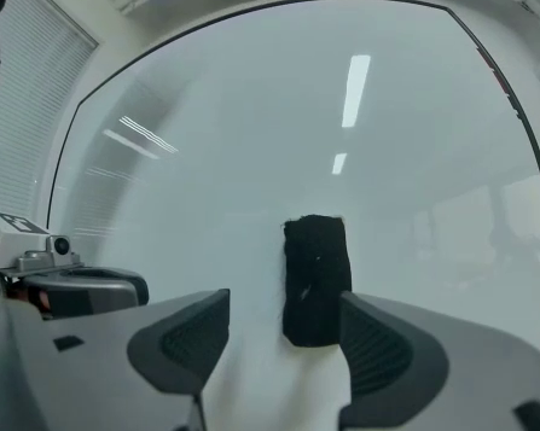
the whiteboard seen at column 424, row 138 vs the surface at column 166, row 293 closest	whiteboard seen at column 424, row 138
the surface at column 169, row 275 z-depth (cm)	22.9
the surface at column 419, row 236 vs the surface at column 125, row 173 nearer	surface at column 419, row 236
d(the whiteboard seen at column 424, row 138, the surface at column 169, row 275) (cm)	37.5
